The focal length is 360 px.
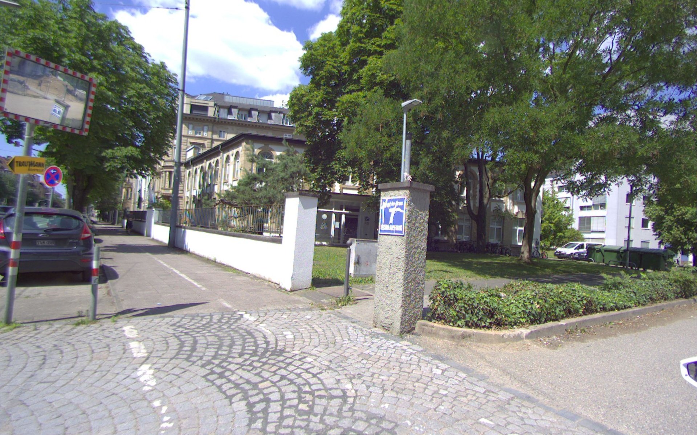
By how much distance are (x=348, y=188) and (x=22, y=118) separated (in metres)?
25.0

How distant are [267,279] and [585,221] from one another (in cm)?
5850

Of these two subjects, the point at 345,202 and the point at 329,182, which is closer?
the point at 329,182

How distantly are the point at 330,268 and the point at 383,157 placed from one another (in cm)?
622

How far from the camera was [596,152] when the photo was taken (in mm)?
9467

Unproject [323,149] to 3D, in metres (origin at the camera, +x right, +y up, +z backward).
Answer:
(-1.74, 4.37, -22.94)

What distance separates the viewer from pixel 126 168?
23.9m

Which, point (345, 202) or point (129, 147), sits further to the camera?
point (345, 202)

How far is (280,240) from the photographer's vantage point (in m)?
7.47

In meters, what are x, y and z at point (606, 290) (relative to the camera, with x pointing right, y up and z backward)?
(5.61, -1.48, -7.85)

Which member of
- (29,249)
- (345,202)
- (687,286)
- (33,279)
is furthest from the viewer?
(345,202)

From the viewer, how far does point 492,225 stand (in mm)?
30938

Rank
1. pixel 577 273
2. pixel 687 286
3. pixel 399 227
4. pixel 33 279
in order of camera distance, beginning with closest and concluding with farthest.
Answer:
pixel 399 227
pixel 33 279
pixel 687 286
pixel 577 273

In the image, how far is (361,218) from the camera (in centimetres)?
2683

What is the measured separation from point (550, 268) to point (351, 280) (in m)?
9.95

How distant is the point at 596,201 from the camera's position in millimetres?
51962

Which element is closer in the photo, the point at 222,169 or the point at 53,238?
the point at 53,238

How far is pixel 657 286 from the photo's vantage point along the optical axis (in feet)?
28.4

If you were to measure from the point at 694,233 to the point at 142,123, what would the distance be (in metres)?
47.3

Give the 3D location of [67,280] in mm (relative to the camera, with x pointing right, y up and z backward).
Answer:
(-5766, -1173, -7258)

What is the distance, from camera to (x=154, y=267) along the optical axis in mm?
9106

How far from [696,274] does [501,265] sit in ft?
18.4

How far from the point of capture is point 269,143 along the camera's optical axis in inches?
1096
